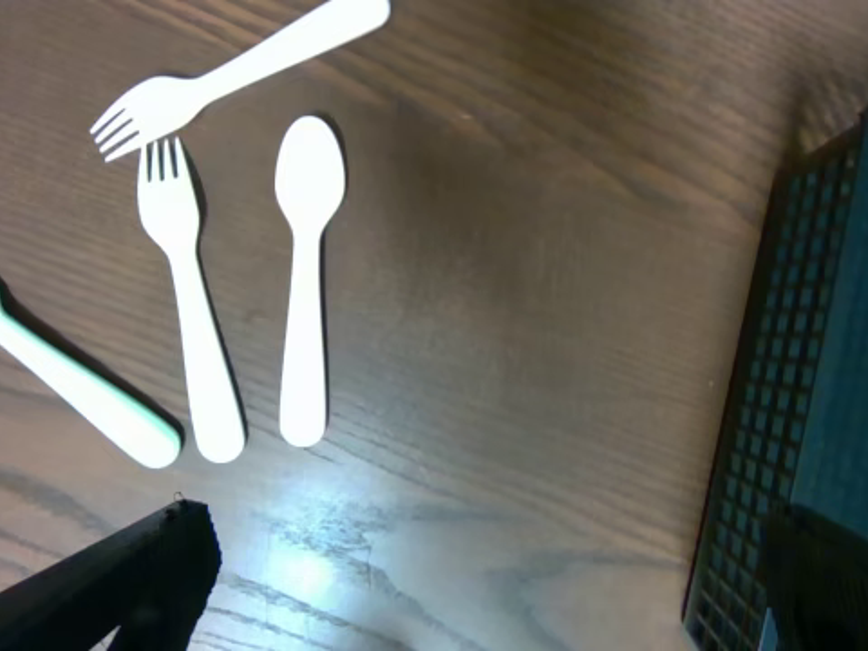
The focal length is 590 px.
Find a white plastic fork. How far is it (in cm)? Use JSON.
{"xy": [165, 196], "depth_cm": 28.6}
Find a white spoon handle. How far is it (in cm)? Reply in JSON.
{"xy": [302, 371], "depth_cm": 29.7}
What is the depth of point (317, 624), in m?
0.299
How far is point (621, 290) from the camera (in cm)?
31.5
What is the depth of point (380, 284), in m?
0.302
